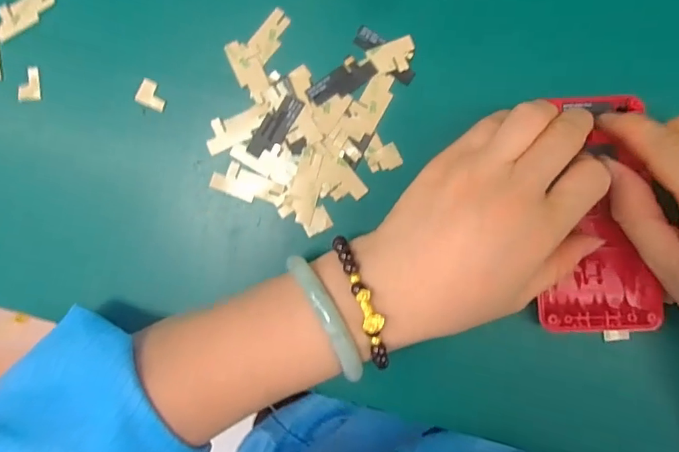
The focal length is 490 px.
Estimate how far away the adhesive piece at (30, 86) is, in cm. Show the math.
Endpoints: (29, 66), (29, 101)
Actual span: about 2.1 cm
Span in the image = 101 - 66 = 35 px
Depth = focal length * actual span / span in the image = 490 * 2.1 / 35 = 29.4 cm
